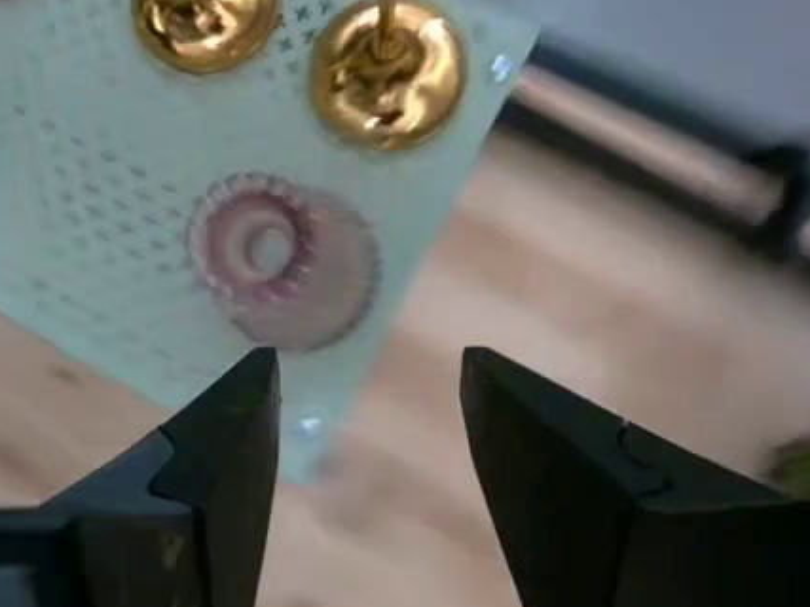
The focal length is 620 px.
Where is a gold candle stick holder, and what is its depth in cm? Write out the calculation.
Position in the image: (389, 59)
Opposite edges: (348, 140), (428, 2)
Span in the image = sqrt((428 - 348)^2 + (140 - 2)^2) = 160 px
Actual span: about 6.6 cm
Distance from the camera = focal length * actual span / span in the image = 620 * 6.6 / 160 = 25.6 cm
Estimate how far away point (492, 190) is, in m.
0.389
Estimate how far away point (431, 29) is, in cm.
25.1
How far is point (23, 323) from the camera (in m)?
0.270
